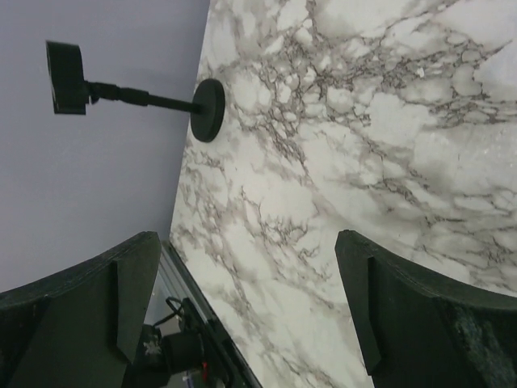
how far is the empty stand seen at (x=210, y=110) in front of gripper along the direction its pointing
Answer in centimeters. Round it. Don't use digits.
Thirty-six centimetres
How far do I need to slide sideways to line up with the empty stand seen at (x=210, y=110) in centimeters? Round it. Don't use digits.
Seven centimetres left
